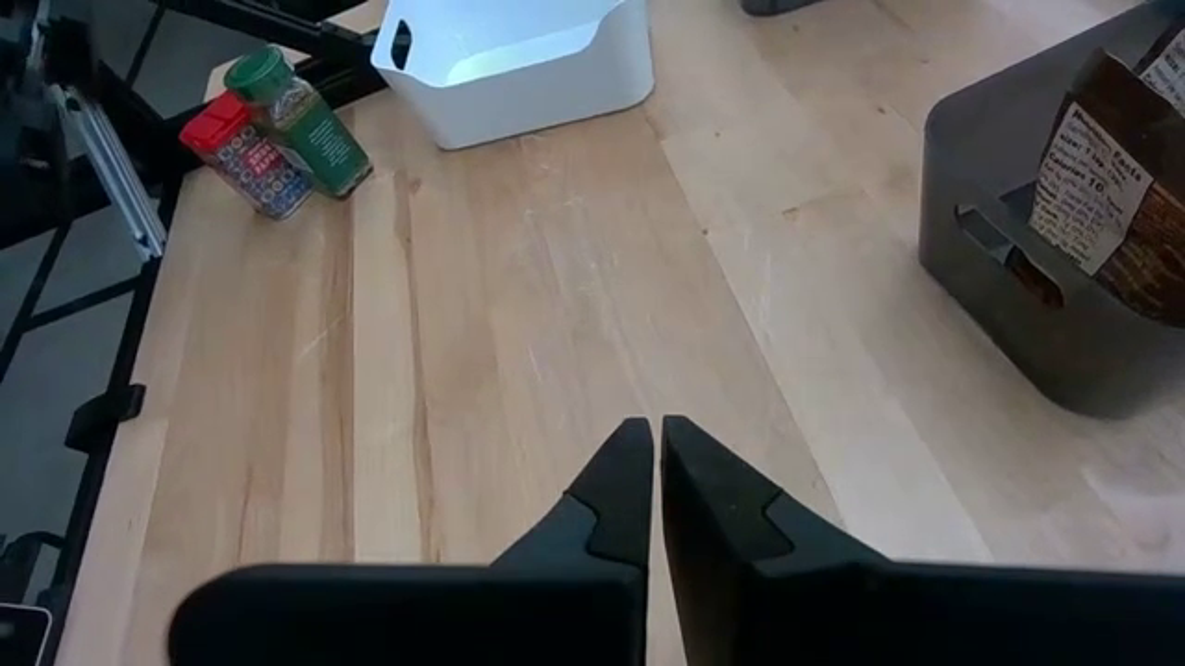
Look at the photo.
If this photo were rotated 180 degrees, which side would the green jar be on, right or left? Right
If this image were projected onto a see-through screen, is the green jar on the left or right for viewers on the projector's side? Left
